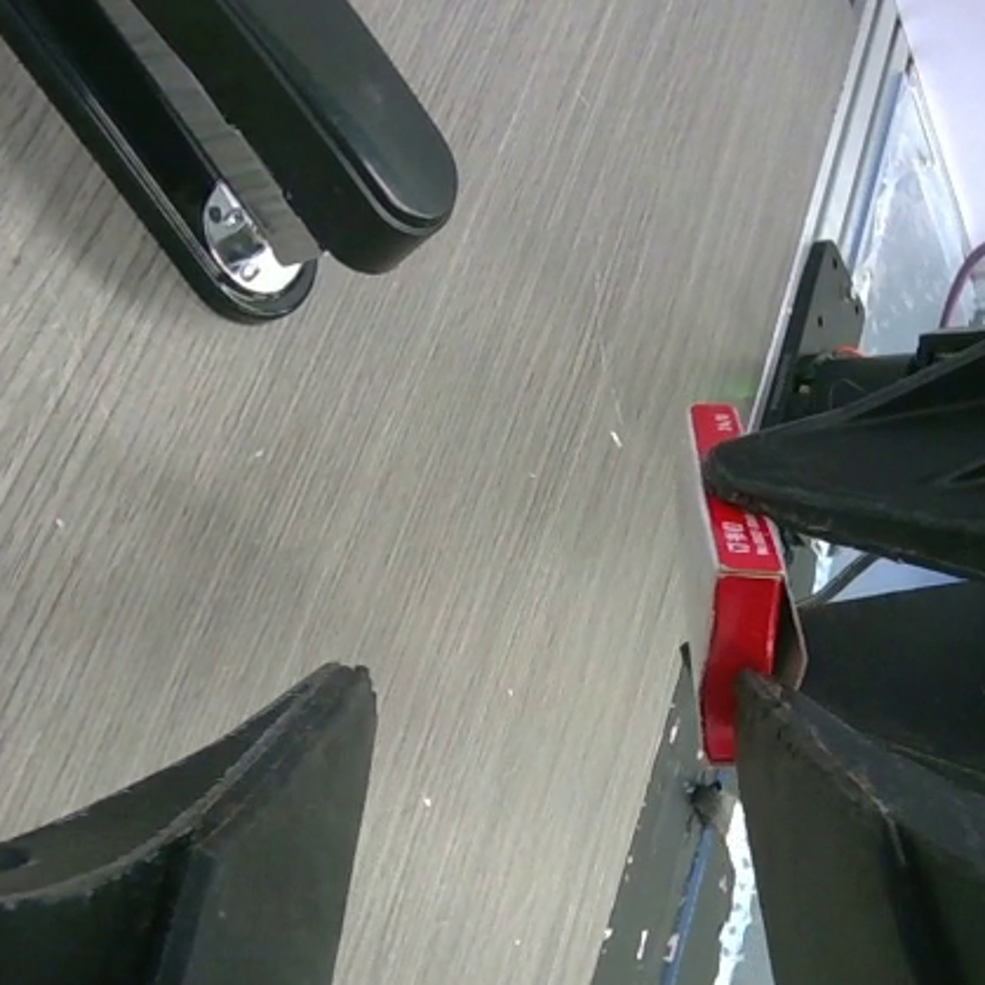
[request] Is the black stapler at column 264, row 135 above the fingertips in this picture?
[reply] yes
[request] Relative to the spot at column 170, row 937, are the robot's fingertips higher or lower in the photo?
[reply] higher
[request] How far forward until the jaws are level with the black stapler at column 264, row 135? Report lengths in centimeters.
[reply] 9.9 cm
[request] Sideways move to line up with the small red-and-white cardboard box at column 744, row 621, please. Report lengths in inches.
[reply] 1.2 in to the right
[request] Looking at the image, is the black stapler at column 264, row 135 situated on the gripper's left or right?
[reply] left
